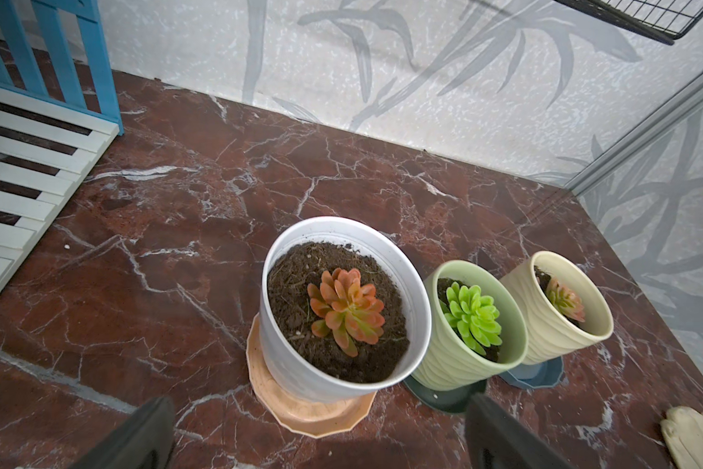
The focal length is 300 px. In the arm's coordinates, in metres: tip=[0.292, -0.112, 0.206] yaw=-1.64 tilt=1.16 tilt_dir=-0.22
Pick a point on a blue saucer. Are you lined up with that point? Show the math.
Blue saucer: at (539, 375)
Going straight down, the gripper lands at: (236, 463)
Gap right in the image ≈ 0.365 m
Gap up in the image ≈ 0.090 m
Image right, in the arm's axes = (cos(yaw), sin(yaw)) = (cos(-1.64), sin(-1.64)) = (-0.069, -0.998)
Image up, in the arm's axes = (-sin(yaw), cos(yaw)) = (0.998, -0.069)
Move = gap right × image right + gap up × image up = 0.365 × (-0.069, -0.998) + 0.090 × (0.998, -0.069) = (0.065, -0.370) m
Target = tip + move = (0.292, -0.112) + (0.065, -0.370) = (0.357, -0.482) m
Length of the move = √(0.065² + (-0.370)²) = 0.376 m
Lined up (within 0.02 m)? 0.376 ≥ 0.02, so no
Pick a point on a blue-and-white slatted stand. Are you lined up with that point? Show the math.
Blue-and-white slatted stand: at (64, 171)
Going straight down, the gripper lands at: (236, 463)
Gap right in the image ≈ -0.214 m
Gap up in the image ≈ 0.230 m
Image right, in the arm's axes = (cos(yaw), sin(yaw)) = (cos(-1.64), sin(-1.64)) = (-0.069, -0.998)
Image up, in the arm's axes = (-sin(yaw), cos(yaw)) = (0.998, -0.069)
Move = gap right × image right + gap up × image up = -0.214 × (-0.069, -0.998) + 0.230 × (0.998, -0.069) = (0.244, 0.198) m
Target = tip + move = (0.292, -0.112) + (0.244, 0.198) = (0.536, 0.086) m
Length of the move = √(0.244² + 0.198²) = 0.314 m
Lined up (within 0.02 m)? 0.314 ≥ 0.02, so no
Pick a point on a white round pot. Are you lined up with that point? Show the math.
White round pot: at (557, 338)
Going straight down, the gripper lands at: (236, 463)
Gap right in the image ≈ 0.312 m
Gap up in the image ≈ 0.103 m
Image right, in the arm's axes = (cos(yaw), sin(yaw)) = (cos(-1.64), sin(-1.64)) = (-0.069, -0.998)
Image up, in the arm's axes = (-sin(yaw), cos(yaw)) = (0.998, -0.069)
Move = gap right × image right + gap up × image up = 0.312 × (-0.069, -0.998) + 0.103 × (0.998, -0.069) = (0.081, -0.318) m
Target = tip + move = (0.292, -0.112) + (0.081, -0.318) = (0.373, -0.430) m
Length of the move = √(0.081² + (-0.318)²) = 0.328 m
Lined up (within 0.02 m)? 0.328 ≥ 0.02, so no
